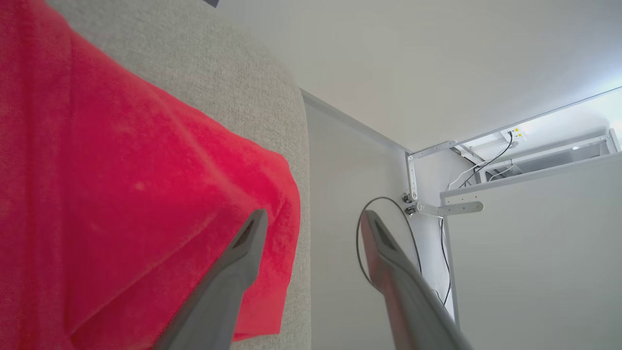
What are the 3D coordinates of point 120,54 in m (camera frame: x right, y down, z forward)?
(-0.141, -0.089, 0.173)

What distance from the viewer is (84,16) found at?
16.3 cm

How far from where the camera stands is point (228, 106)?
22.4 centimetres

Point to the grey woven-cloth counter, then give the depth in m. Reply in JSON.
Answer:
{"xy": [233, 62], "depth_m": 0.243}

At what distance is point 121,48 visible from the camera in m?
0.17

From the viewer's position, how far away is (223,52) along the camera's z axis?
0.782 ft

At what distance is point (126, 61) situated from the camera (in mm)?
176

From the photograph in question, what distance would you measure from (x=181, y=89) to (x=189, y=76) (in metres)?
0.02

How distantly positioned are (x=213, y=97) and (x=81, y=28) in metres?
0.10

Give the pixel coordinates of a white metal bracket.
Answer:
(451,207)

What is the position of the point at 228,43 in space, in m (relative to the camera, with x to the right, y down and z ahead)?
(-0.084, -0.134, 0.246)

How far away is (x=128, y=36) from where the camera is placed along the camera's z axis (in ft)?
0.59

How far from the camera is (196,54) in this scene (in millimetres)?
218

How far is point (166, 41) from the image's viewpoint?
0.656 feet

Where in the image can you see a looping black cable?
[388, 199]
